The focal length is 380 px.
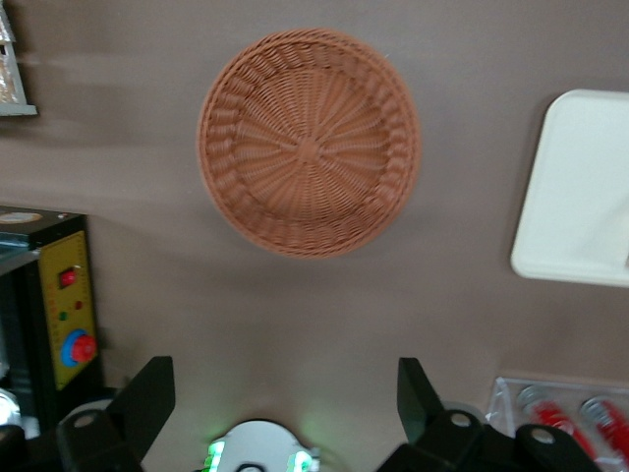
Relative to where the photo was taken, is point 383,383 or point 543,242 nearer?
point 543,242

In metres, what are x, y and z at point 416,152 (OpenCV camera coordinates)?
(0.126, -0.112, 0.484)

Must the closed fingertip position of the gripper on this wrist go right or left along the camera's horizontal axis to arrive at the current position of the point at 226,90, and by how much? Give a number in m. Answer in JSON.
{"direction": "left", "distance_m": 0.105}

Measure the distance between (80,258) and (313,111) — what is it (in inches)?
16.79

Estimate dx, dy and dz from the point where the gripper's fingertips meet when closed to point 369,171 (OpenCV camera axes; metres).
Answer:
(0.086, -0.151, 0.378)

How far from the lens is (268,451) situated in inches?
25.45

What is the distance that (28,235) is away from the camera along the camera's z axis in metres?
0.489

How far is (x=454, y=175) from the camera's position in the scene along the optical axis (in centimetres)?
55.0

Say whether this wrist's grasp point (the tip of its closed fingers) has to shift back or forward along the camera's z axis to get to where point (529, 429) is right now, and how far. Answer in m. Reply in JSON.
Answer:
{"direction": "back", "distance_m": 0.064}

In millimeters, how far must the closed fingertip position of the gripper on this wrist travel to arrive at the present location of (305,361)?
519

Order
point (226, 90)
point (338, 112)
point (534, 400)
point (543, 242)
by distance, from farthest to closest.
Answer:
1. point (534, 400)
2. point (543, 242)
3. point (338, 112)
4. point (226, 90)

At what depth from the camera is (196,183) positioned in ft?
1.901

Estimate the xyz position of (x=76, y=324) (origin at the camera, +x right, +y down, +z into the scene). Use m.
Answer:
(-0.383, 0.133, 0.601)

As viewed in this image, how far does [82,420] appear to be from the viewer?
0.340 ft

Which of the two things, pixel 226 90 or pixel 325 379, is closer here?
pixel 226 90

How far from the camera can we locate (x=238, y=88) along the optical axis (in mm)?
500

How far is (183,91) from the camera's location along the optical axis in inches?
21.30

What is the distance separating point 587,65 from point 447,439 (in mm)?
584

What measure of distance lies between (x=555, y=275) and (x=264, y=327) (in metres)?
0.467

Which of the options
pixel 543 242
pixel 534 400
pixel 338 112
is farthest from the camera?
pixel 534 400

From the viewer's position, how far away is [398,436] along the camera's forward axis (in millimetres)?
693

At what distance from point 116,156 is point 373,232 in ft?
1.322

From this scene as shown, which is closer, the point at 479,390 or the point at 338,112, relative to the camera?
the point at 338,112

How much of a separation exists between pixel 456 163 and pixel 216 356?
50.5 cm

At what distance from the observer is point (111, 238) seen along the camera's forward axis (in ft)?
2.020

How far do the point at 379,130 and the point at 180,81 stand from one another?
0.951 ft

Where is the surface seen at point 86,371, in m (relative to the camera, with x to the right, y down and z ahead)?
(-0.393, 0.222, 0.647)
